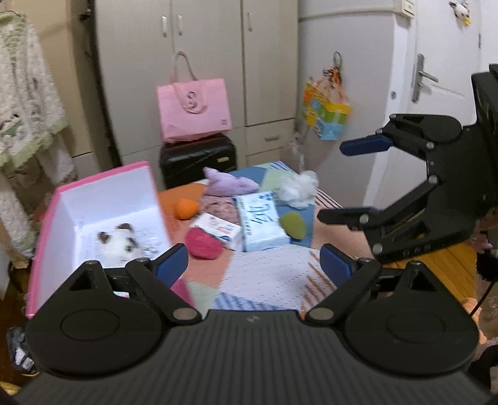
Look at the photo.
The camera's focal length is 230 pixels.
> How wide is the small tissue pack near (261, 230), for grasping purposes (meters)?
0.066 m
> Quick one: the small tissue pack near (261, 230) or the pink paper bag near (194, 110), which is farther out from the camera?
The pink paper bag
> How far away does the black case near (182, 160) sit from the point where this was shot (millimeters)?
964 mm
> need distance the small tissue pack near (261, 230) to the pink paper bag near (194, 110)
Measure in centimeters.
76.6 cm
